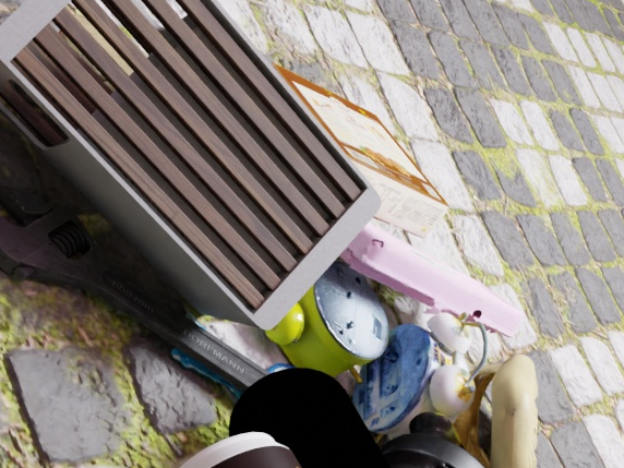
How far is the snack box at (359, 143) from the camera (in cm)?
86.6
